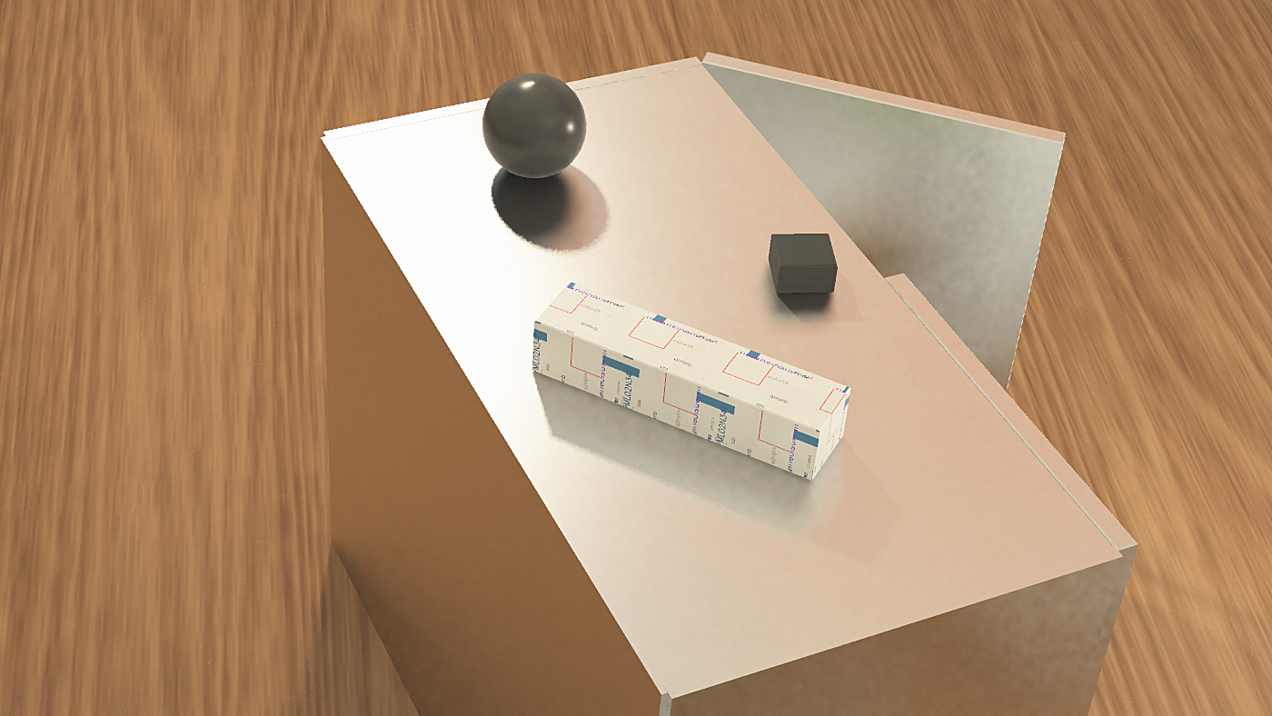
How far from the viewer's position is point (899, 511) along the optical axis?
4.103ft

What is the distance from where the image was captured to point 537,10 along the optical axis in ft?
7.608

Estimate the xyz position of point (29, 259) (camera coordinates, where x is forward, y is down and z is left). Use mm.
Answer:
(1957, -85, 522)

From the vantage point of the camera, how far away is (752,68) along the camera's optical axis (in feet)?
5.186

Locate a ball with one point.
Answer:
(534, 125)

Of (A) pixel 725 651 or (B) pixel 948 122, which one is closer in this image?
(A) pixel 725 651

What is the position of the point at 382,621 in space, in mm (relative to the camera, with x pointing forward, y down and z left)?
(1635, 190, 183)

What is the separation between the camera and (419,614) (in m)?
1.534

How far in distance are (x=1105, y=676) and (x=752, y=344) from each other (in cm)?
48.7

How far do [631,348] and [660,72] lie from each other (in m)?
0.345

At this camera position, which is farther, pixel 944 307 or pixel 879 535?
pixel 944 307

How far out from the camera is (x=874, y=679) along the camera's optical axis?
1.203m

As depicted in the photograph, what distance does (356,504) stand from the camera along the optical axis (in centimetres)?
162.3

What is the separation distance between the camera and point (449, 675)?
4.920ft

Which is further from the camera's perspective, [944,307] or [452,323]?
[944,307]

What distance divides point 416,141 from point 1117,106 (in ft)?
3.263

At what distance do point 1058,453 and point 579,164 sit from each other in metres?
0.379

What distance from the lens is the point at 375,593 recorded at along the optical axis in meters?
1.633
